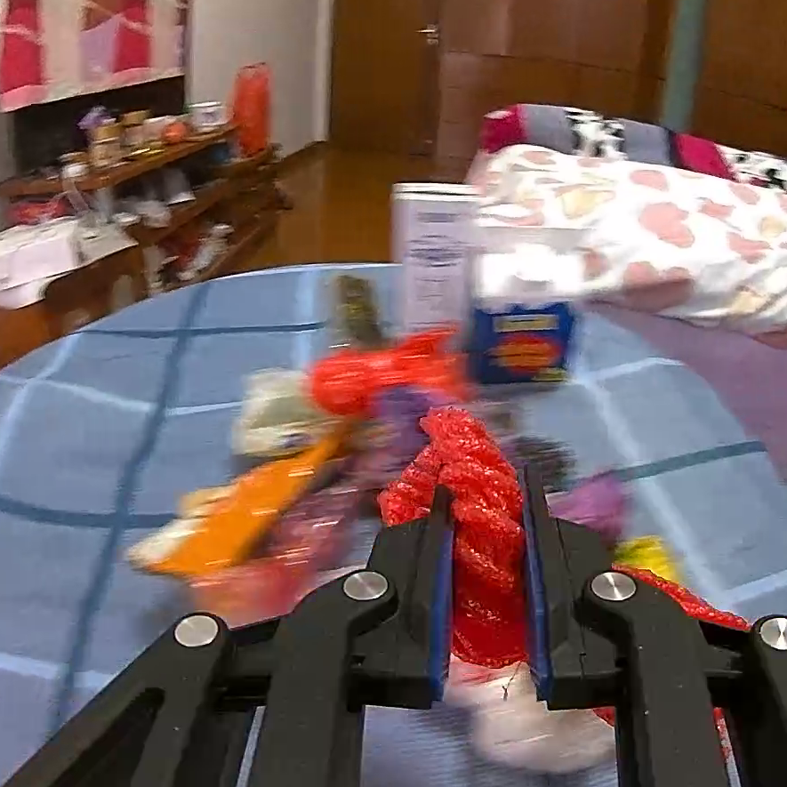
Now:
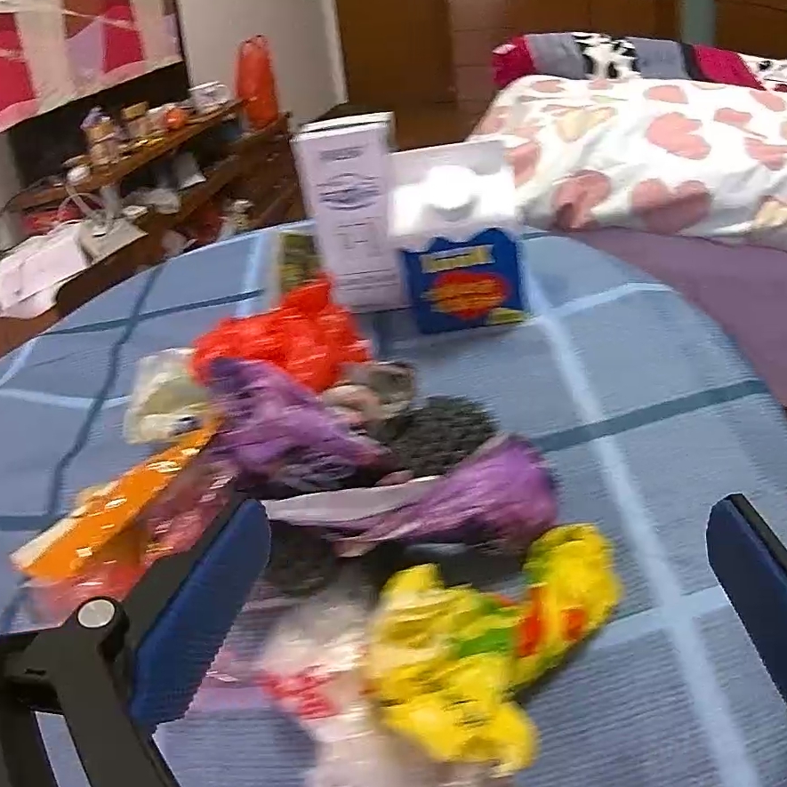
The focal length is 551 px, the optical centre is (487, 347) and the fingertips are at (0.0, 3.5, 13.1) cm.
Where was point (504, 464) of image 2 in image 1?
[604, 487]
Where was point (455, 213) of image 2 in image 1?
[533, 285]
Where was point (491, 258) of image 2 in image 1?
[553, 326]
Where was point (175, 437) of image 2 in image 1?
[287, 451]
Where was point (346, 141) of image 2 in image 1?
[443, 207]
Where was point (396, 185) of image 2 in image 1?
[483, 252]
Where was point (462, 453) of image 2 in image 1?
[551, 480]
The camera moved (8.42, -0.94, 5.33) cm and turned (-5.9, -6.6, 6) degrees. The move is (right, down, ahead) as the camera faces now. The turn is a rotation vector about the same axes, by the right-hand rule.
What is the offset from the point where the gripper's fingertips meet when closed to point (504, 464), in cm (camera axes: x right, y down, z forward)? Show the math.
In image 1: (604, 487)
Lens distortion: small
With the camera's turn undone = (604, 487) rotated by (5.9, 6.6, -6) degrees = (681, 415)
Disparity in x = 681 - 504 = 177 px
Pixels from centre = 681 - 487 = 194 px
Depth = (focal length * move right - pixels from centre * move ahead) / disparity = (551 * 8.42 - 194 * 5.33) / 177 = (4639.42 - 1034.02) / 177 = 3605.4 / 177 = 20.4 cm
Right of the camera = (x - centre x) * depth / focal length = (504 - 487) * 20.4 / 551 = 0.6 cm
Down from the camera = (y - centre y) * depth / focal length = (464 - 347) * 20.4 / 551 = 4.3 cm
Offset = (right, down, depth) - fingertips = (0.6, 4.3, 20.4) - (0.0, 3.5, 13.1) = (0.6, 0.8, 7.3) cm
Between the fingers? no
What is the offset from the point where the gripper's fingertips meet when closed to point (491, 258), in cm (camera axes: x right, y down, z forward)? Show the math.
In image 1: (553, 326)
Lens distortion: small
With the camera's turn undone = (553, 326) rotated by (5.9, 6.6, -6) degrees = (614, 257)
Disparity in x = 614 - 491 = 123 px
Pixels from centre = 614 - 487 = 127 px
Depth = (focal length * move right - pixels from centre * move ahead) / disparity = (551 * 8.42 - 127 * 5.33) / 123 = (4639.42 - 676.91) / 123 = 3962.51 / 123 = 32.2 cm
Right of the camera = (x - centre x) * depth / focal length = (491 - 487) * 32.2 / 551 = 0.2 cm
Down from the camera = (y - centre y) * depth / focal length = (258 - 347) * 32.2 / 551 = -5.2 cm
Offset = (right, down, depth) - fingertips = (0.2, -5.2, 32.2) - (0.0, 3.5, 13.1) = (0.2, -8.7, 19.1) cm
Between the fingers? no
